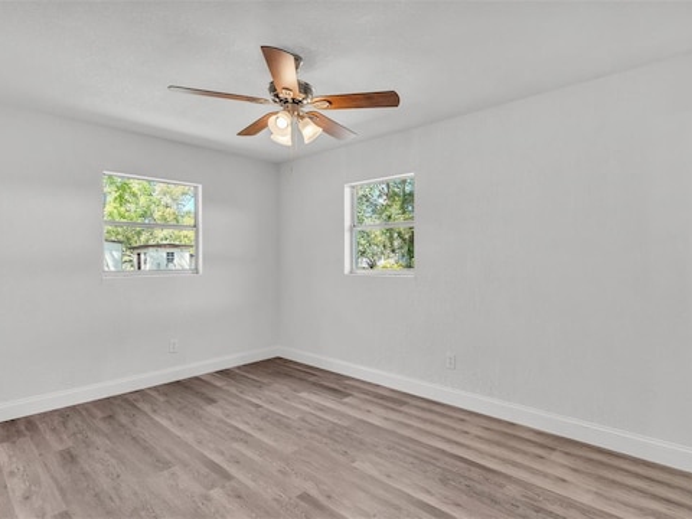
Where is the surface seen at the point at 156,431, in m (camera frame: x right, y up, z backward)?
(-1.37, -1.26, -3.06)

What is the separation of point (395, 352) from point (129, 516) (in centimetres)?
243

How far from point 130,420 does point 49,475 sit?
0.78m

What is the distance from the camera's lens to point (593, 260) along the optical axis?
8.64 ft

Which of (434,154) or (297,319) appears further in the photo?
(297,319)

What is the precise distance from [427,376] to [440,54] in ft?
8.62

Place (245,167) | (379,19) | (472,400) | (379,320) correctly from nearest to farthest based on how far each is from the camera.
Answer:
(379,19)
(472,400)
(379,320)
(245,167)

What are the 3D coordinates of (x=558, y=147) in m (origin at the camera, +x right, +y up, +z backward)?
(1.53, 0.80, -2.80)

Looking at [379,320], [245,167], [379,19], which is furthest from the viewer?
[245,167]

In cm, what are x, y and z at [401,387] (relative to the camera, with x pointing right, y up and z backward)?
(54, -122, -384)

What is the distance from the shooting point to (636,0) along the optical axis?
183 cm

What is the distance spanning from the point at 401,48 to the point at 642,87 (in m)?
1.56

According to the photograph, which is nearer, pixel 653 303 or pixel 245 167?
pixel 653 303

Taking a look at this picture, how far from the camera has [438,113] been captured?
10.9 ft

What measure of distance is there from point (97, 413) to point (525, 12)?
411cm

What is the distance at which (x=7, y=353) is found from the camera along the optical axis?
11.1 feet

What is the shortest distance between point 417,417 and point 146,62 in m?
3.12

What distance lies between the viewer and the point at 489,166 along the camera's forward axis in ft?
10.5

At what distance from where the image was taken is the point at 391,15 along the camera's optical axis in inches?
79.5

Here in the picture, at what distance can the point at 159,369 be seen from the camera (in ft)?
13.8

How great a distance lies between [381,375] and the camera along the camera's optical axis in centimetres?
402

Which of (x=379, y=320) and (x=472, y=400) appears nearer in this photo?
(x=472, y=400)

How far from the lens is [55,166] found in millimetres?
3596
